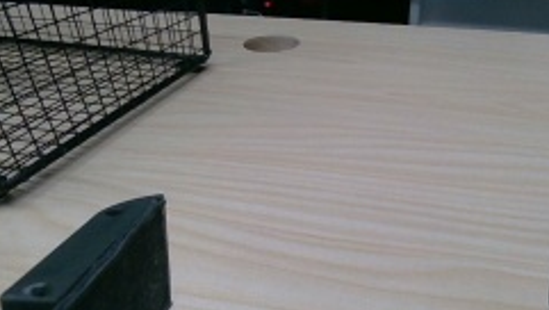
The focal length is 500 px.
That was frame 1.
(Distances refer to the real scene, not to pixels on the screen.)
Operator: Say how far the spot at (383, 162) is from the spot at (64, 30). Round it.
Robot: Roughly 38 cm
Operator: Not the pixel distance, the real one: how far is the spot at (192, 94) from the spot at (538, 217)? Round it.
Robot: Roughly 23 cm
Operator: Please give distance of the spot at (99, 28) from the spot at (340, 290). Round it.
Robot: Roughly 42 cm
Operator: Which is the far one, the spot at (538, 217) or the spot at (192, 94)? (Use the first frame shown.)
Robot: The spot at (192, 94)
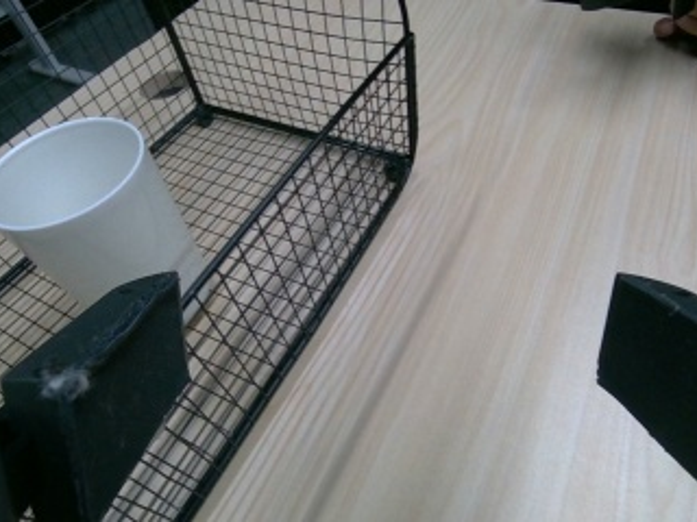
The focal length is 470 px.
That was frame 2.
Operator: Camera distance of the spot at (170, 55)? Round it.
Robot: Roughly 49 cm
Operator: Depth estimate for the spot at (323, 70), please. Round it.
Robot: Roughly 41 cm
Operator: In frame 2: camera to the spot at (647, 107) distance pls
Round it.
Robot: Roughly 36 cm
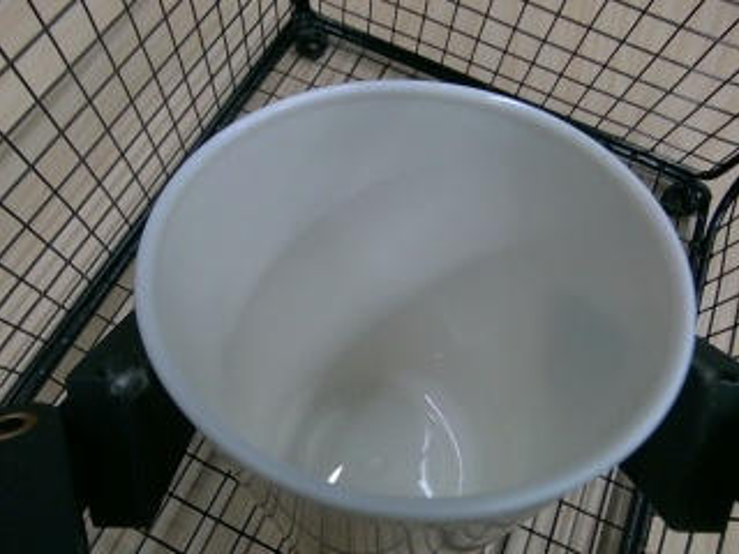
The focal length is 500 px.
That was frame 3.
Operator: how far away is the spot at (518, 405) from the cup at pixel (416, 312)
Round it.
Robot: Roughly 3 cm
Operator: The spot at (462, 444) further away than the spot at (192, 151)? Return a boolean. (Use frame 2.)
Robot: False
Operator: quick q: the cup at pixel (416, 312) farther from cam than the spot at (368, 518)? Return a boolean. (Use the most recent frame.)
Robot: True
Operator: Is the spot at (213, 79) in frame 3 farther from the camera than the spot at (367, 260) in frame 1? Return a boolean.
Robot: True
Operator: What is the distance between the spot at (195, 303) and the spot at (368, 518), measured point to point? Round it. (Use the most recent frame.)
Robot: Roughly 4 cm
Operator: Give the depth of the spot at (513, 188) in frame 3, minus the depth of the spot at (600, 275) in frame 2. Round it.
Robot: -19 cm
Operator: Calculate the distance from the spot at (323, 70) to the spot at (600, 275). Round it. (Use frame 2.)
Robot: Roughly 28 cm
